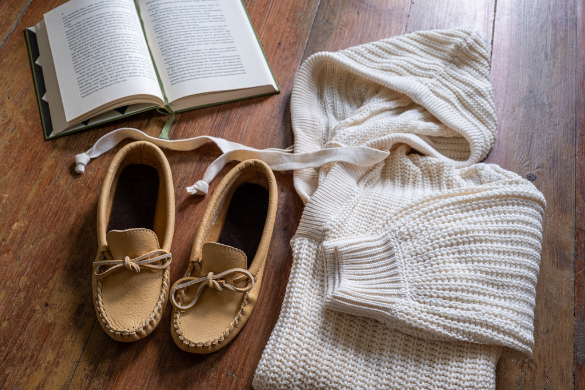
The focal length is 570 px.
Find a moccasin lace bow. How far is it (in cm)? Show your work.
Location: (211, 284)
Edges: (171, 294), (252, 275)
Apparent size = √((252 − 171)² + (294 − 275)²) = 83 px
Real size ≈ 9.7 cm
Depth = focal length × real size / apparent size = 570 × 9.7 / 83 = 66.6 cm
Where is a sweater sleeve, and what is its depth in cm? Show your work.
Location: (446, 266)
Edges: (325, 284), (539, 252)
Apparent size = √((539 − 325)² + (284 − 252)²) = 216 px
Real size ≈ 24.5 cm
Depth = focal length × real size / apparent size = 570 × 24.5 / 216 = 64.7 cm
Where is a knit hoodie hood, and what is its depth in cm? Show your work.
Location: (397, 99)
Edges: (291, 113), (491, 87)
Apparent size = √((491 − 291)² + (113 − 87)²) = 202 px
Real size ≈ 27.6 cm
Depth = focal length × real size / apparent size = 570 × 27.6 / 202 = 77.9 cm
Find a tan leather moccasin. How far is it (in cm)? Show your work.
Location: (134, 242)
Edges: (125, 341), (141, 141)
Apparent size = √((141 − 125)² + (341 − 141)²) = 201 px
Real size ≈ 23.8 cm
Depth = focal length × real size / apparent size = 570 × 23.8 / 201 = 67.5 cm
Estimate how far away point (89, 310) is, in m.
0.69
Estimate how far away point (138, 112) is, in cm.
78.1
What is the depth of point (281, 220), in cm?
74.9
